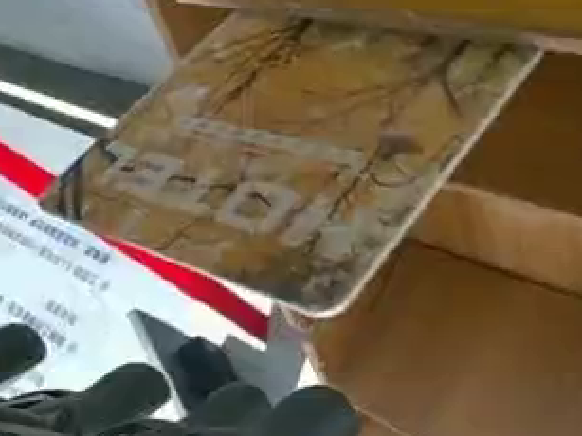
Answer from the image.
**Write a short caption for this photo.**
A card with a branch pattern and pale lettering sticks out from a brown wooden compartment above dark gripper fingers.

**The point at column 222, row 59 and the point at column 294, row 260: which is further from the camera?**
point at column 222, row 59

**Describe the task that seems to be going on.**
A gripper seems to be putting a patterned card into a wooden compartment or taking it out.

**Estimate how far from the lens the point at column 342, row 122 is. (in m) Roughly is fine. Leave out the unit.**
0.11

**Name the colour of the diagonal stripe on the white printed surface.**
Red

